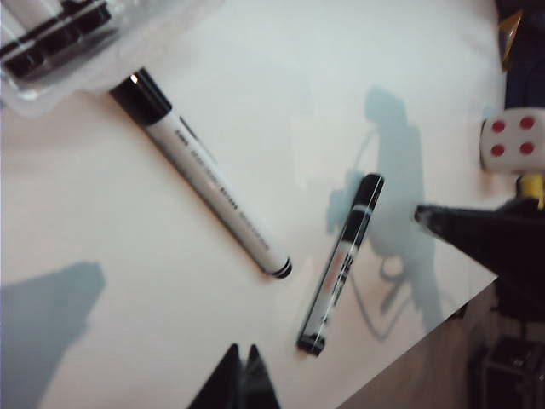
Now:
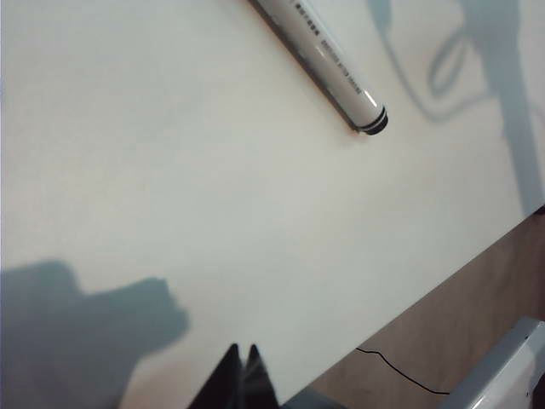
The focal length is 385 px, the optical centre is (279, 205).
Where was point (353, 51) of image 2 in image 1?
[268, 211]
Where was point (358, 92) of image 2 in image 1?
[268, 249]
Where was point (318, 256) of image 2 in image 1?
hidden
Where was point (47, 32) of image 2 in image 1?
[9, 214]
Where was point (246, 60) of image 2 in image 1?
[176, 224]
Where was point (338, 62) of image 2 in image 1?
[251, 227]
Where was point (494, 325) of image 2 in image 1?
out of view
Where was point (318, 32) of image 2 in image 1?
[236, 207]
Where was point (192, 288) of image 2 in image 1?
out of view
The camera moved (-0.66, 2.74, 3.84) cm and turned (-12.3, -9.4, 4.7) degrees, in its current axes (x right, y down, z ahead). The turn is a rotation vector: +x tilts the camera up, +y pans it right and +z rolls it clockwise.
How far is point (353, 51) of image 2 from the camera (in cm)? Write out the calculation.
Match in image 1: (268, 211)
Lens distortion: small
Without the rotation = (268, 211) rotated by (12.3, 9.4, -4.7) degrees = (329, 125)
Disparity in y = 125 − 51 = 74 px
Pixels from centre = 125 − 205 = -80 px
Depth = (focal length × move down − pixels from centre × move ahead) ÷ disparity = (385 × 2.74 − (-80) × 3.84) ÷ 74 = (1054.9 − (-307.2)) ÷ 74 = 1362.1 ÷ 74 = 18.4 cm
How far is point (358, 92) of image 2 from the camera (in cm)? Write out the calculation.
Match in image 1: (268, 249)
Lens distortion: small
Without the rotation = (268, 249) rotated by (12.3, 9.4, -4.7) degrees = (332, 164)
Disparity in y = 164 − 92 = 72 px
Pixels from centre = 164 − 205 = -41 px
Depth = (focal length × move down − pixels from centre × move ahead) ÷ disparity = (385 × 2.74 − (-41) × 3.84) ÷ 72 = (1054.9 − (-157.44)) ÷ 72 = 1212.34 ÷ 72 = 16.8 cm
